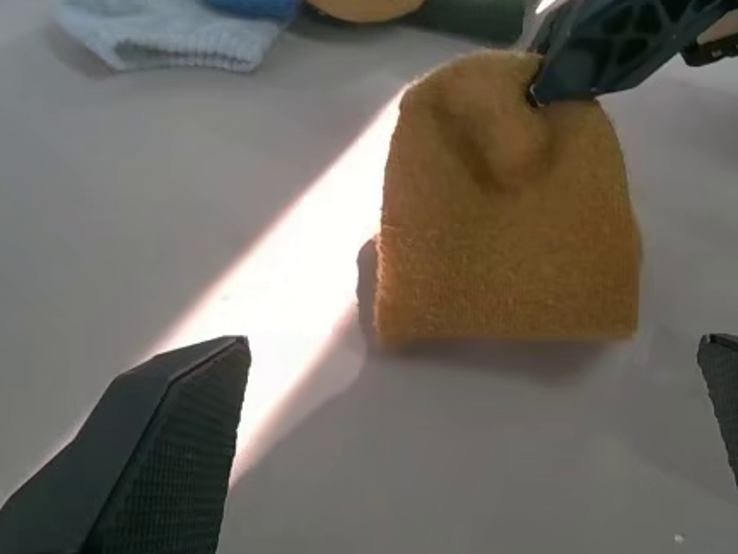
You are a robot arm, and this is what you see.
Tell me how far it is between the sock seen at (509,221) and the spot at (378,19). Report lengths in cm.
19.1 cm

From where the camera sits, does the spot at (340,62) lie nearer than the sock seen at (509,221)? Return a boolean.
false

how far the spot at (438,221) from the spot at (50,23)
Report lengths in cm.
23.3 cm

